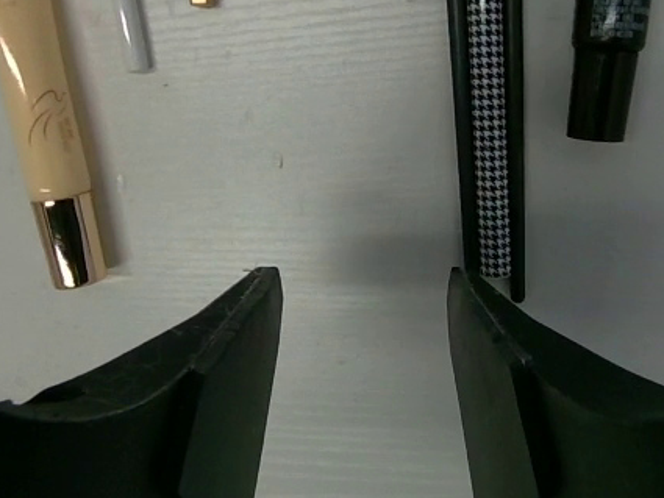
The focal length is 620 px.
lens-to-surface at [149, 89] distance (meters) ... 0.189
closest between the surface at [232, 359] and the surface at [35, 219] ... surface at [232, 359]
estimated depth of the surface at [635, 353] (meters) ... 0.186
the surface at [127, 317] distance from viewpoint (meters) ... 0.213
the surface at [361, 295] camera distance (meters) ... 0.196
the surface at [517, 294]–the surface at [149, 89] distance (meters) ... 0.128
